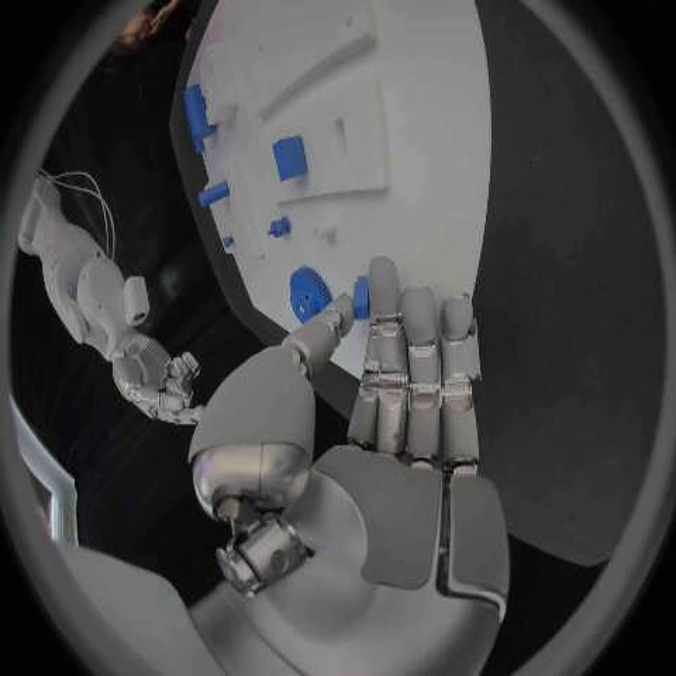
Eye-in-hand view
**what depth is the board at pixel (410, 157) at
[centimeters]**
7.8

**How far would I have to move to get from the board at pixel (410, 157) to point (500, 442) in a straight line, in centimeters?**
19.8

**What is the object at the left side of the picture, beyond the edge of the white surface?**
A second robotic arm and hand

**In terms of depth, which comes first from the camera: point (406, 237) or the small blue peg at pixel (359, 297)?**
point (406, 237)

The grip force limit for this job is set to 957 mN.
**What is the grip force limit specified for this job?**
The grip force limit is 957 mN.

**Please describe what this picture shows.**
A grey robotic hand holds a small blue piece between its thumb and finger over a white surface bearing several other blue and white pieces, while another robotic arm is visible at the left.

